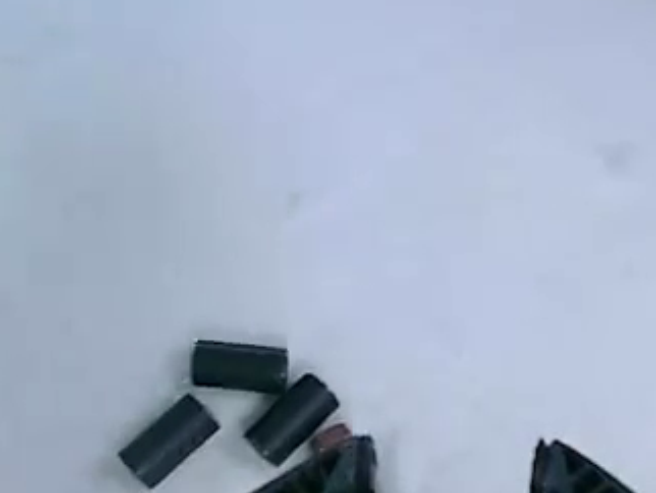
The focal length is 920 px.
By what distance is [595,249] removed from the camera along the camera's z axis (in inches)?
14.48

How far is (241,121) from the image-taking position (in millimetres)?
389

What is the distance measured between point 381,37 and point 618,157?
0.11 metres

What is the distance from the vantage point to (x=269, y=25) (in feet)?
1.33

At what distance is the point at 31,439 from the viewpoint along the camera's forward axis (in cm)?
34.2

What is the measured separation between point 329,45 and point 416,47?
0.04 metres

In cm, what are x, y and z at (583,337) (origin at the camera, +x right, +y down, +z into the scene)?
(10.1, 3.6, 35.5)

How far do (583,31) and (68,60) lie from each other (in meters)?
0.22

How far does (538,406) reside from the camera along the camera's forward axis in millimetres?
345

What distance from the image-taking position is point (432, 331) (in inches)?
14.00

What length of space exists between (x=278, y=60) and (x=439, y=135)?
0.246 ft

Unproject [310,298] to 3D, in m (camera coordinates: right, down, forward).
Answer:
(-0.007, 0.020, 0.360)

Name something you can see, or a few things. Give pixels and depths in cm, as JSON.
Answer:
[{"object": "sleeves", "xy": [239, 365], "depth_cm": 33.7}]

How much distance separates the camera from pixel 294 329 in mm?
356

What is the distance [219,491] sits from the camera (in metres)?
0.33
